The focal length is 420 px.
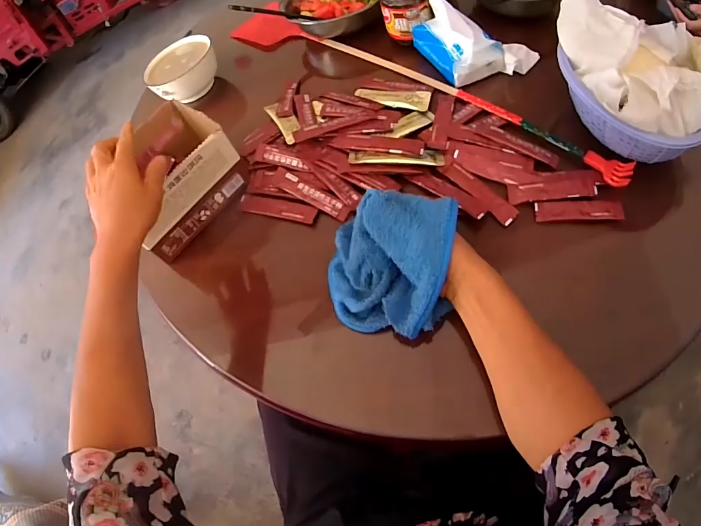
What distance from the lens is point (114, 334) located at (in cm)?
29.7

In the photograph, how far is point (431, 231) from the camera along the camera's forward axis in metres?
0.367

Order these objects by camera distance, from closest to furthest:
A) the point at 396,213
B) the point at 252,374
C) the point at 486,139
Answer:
the point at 396,213, the point at 486,139, the point at 252,374

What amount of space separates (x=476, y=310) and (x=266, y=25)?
69.7 centimetres

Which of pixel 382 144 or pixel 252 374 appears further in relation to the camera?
pixel 252 374

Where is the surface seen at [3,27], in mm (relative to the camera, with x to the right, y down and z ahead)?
(-2167, -1468, 1629)

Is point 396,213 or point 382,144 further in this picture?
point 382,144

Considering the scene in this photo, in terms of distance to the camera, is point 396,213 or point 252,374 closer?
point 396,213

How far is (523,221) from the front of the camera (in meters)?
0.443

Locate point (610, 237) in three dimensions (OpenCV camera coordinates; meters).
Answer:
(0.314, -0.019, 0.428)

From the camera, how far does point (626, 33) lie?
360 mm

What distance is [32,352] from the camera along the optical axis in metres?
1.302

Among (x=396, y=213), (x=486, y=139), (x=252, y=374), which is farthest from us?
(x=252, y=374)

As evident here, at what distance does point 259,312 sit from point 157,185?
0.974 ft

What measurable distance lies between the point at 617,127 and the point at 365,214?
0.993 feet

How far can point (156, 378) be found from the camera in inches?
44.81

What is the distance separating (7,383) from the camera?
1.285m

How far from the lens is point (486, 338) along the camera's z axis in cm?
35.9

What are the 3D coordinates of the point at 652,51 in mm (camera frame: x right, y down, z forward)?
(374, -223, 347)

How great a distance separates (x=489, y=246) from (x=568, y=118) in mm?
262

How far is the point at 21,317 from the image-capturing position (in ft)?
4.554

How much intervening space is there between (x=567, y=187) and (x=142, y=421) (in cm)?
48.8

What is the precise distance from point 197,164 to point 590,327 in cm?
50.0
